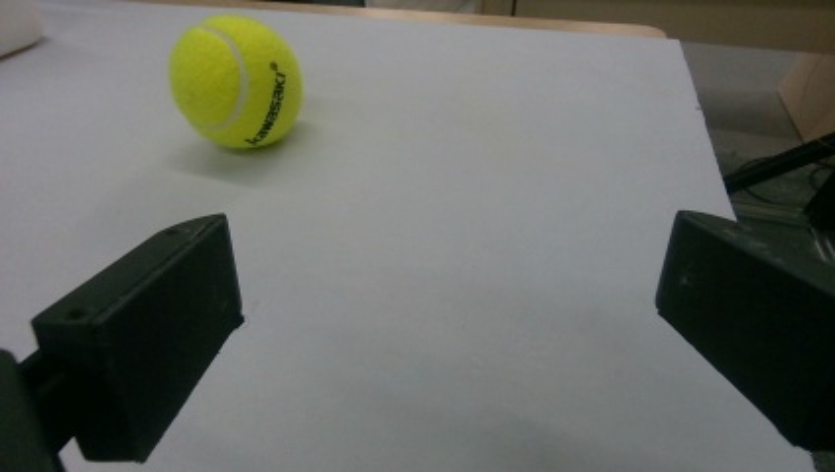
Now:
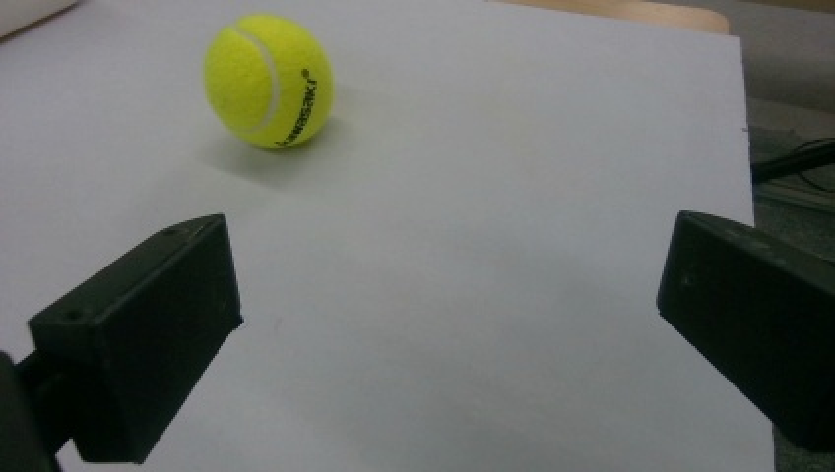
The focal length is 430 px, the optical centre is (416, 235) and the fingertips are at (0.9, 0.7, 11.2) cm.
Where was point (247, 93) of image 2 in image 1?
[215, 85]
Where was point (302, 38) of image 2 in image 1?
[269, 34]
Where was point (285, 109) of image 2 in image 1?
[254, 102]
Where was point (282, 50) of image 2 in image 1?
[249, 43]
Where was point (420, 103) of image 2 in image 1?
[389, 106]
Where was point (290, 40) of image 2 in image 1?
[257, 35]
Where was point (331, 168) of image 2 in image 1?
[304, 164]
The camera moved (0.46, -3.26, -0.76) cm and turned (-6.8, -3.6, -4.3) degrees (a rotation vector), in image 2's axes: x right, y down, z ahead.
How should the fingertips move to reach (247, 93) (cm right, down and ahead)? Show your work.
Same point in image 1: (215, 85)
Lens distortion: small
Corrected for the turn = (215, 85) rotated by (6.8, 3.6, 4.3) degrees = (252, 16)
Disparity in y = 16 − 93 = -77 px
Pixels from centre = 16 − 235 = -219 px
Depth = (focal length × move down − pixels from centre × move ahead) / disparity = (430 × (-3.26) − (-219) × (-0.76)) / (-77) = (-1401.8 − 166.44) / (-77) = -1568.24 / (-77) = 20.4 cm
Right of the camera = (x − centre x) × depth / focal length = (247 − 416) × 20.4 / 430 = -8.0 cm
Down from the camera = (y − centre y) × depth / focal length = (93 − 235) × 20.4 / 430 = -6.7 cm
Offset = (right, down, depth) − fingertips = (-8.0, -6.7, 20.4) − (0.9, 0.7, 11.2) = (-8.9, -7.4, 9.2) cm
Would closing now pinch that exact spot? no
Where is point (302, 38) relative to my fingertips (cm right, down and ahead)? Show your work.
Same point in image 1: (269, 34)
Lens distortion: small
Corrected for the turn = (269, 34) rotated by (6.8, 3.6, 4.3) degrees = (308, -38)
Disparity in y = -38 − 38 = -76 px
Pixels from centre = -38 − 235 = -273 px
Depth = (focal length × move down − pixels from centre × move ahead) / disparity = (430 × (-3.26) − (-273) × (-0.76)) / (-76) = (-1401.8 − 207.48) / (-76) = -1609.28 / (-76) = 21.2 cm
Right of the camera = (x − centre x) × depth / focal length = (302 − 416) × 21.2 / 430 = -5.6 cm
Down from the camera = (y − centre y) × depth / focal length = (38 − 235) × 21.2 / 430 = -9.7 cm
Offset = (right, down, depth) − fingertips = (-5.6, -9.7, 21.2) − (0.9, 0.7, 11.2) = (-6.5, -10.4, 10.0) cm
Would closing now pinch that exact spot? no
